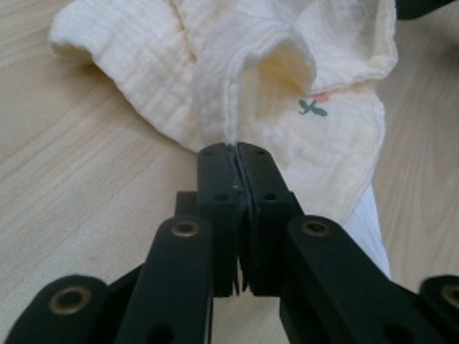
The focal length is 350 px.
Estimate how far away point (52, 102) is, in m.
0.148
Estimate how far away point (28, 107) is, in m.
0.143
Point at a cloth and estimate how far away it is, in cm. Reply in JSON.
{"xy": [243, 55], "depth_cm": 11.6}
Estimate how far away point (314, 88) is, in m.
0.164
